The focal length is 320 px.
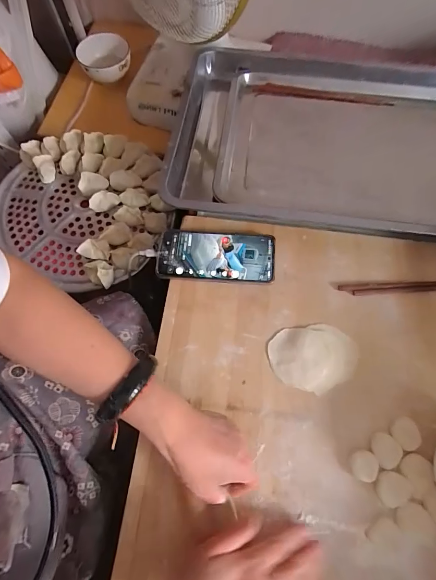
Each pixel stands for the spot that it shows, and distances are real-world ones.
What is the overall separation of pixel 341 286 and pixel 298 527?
0.951 feet

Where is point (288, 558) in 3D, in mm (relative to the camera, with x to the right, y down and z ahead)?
(68, 262, 308)

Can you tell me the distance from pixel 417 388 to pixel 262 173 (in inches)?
15.11

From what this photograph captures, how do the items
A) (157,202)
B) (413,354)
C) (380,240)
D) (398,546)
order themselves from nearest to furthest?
(398,546) < (413,354) < (380,240) < (157,202)

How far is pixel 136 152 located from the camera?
577 mm

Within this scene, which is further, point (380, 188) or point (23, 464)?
point (380, 188)

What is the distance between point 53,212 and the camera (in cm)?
56.0

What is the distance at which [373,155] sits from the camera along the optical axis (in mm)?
528

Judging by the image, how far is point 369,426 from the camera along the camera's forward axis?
37.5 centimetres

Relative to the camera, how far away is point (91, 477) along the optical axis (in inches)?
14.40

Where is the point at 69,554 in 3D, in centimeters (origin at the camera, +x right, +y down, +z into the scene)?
(-16.6, 29.7, 35.4)

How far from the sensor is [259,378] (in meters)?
0.40

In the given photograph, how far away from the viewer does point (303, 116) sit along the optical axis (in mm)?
577

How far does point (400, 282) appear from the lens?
1.456 feet

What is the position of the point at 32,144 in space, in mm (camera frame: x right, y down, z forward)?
(-351, -275, 597)

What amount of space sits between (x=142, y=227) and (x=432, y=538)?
56.2cm

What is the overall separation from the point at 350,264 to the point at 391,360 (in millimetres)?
141

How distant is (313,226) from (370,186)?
0.12 meters

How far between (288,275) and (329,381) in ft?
0.49

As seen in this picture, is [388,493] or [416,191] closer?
[388,493]

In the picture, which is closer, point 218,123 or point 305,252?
point 305,252

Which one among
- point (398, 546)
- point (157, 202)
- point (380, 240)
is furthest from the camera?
point (157, 202)

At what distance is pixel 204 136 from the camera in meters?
0.58
